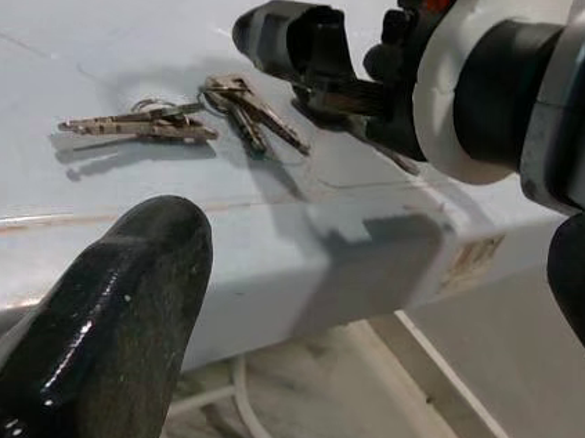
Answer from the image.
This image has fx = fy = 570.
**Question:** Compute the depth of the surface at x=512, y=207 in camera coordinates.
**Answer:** 25.8 centimetres

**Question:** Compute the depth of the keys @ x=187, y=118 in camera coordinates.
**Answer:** 21.9 centimetres

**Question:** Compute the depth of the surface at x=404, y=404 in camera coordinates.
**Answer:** 107.8 centimetres

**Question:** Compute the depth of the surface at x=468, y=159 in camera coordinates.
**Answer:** 18.9 centimetres

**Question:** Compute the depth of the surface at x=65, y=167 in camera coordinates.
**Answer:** 18.0 centimetres

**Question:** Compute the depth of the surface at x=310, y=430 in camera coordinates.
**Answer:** 97.2 centimetres

